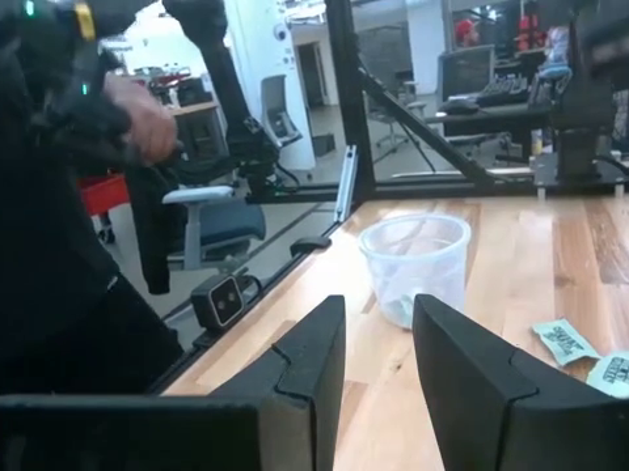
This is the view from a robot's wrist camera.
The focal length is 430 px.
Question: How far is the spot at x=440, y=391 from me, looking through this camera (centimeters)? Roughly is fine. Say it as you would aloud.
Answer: eight centimetres

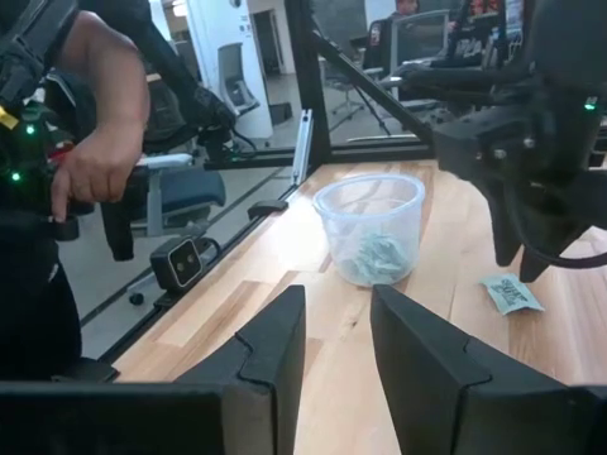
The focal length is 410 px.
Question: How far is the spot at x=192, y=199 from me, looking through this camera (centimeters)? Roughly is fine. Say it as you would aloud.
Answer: one hundred seventy-one centimetres

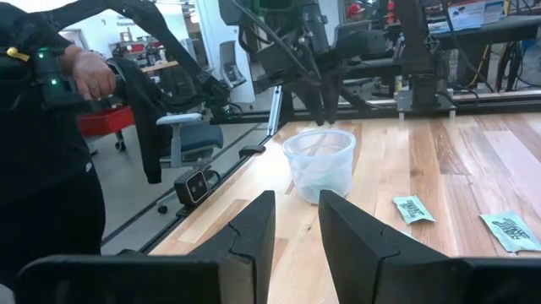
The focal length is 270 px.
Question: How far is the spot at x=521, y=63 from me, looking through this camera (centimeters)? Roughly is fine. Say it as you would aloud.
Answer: one hundred forty-eight centimetres

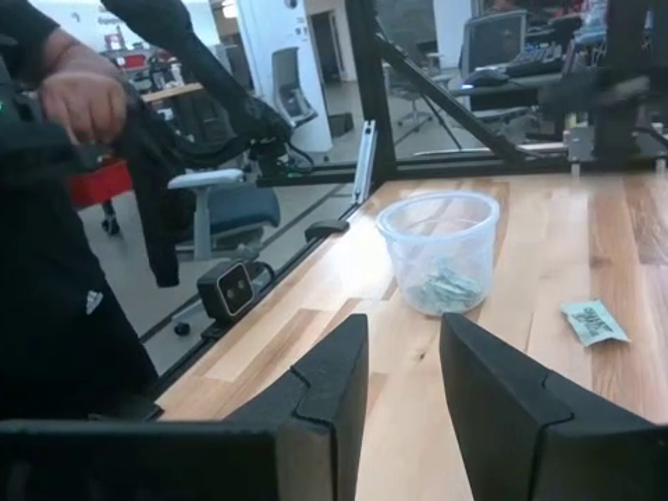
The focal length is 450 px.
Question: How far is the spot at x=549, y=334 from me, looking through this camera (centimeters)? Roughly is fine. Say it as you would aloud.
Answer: thirty-four centimetres

